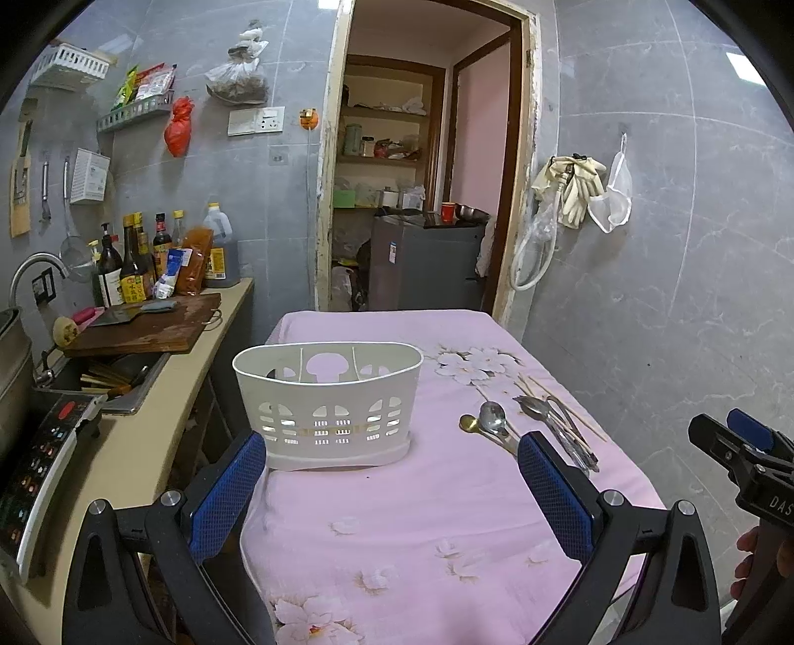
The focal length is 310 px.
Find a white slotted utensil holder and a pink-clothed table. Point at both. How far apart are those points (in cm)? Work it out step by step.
White slotted utensil holder: pixel (327, 402), depth: about 26.8 cm
Pink-clothed table: pixel (422, 520), depth: about 26.5 cm
Offset across the image: about 15.0 cm
Depth offset = 26.8 - 26.5 = 0.3 cm
Distance = sqrt(offset across the image^2 + depth offset^2) = sqrt(15.0^2 + 0.3^2) = 15.0 cm
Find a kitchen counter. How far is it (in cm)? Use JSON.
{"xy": [164, 397], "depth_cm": 36.3}
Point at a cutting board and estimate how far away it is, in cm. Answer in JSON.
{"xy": [144, 329], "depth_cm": 47.6}
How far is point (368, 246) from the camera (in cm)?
184.4
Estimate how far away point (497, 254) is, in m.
1.158
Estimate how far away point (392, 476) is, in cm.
31.7
